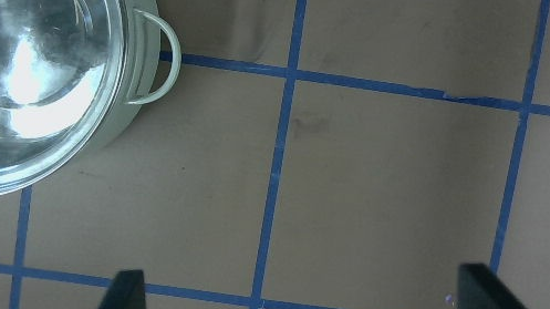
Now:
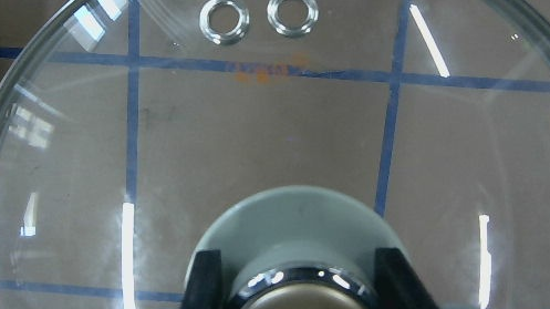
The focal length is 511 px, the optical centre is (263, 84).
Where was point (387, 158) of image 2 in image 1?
[512, 182]
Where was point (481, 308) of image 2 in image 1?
out of view
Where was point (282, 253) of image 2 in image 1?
out of view
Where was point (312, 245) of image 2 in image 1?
out of view
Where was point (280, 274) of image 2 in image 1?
out of view
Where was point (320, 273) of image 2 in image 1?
out of view
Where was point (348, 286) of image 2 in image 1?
out of view
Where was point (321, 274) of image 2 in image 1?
out of view
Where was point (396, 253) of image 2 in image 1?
on the gripper
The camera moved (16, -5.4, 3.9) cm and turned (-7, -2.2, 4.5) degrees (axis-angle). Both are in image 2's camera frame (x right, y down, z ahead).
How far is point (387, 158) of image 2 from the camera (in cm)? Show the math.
In image 1: (512, 182)
Lens distortion: small
Corrected for the turn = (512, 182) rotated by (7, 2.2, -4.5) degrees = (538, 99)
Shift in x = 538 - 387 = 151 px
Pixels from centre = 538 - 263 = 275 px
Depth = (focal length * move right - pixels from centre * move ahead) / shift = (511 * 16 - 275 * 3.9) / 151 = (8176 - 1072.5) / 151 = 7103.5 / 151 = 47.0 cm
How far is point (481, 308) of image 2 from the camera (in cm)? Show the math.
In image 1: out of view, so can't triangulate
Estimated depth ≈ 41.4 cm
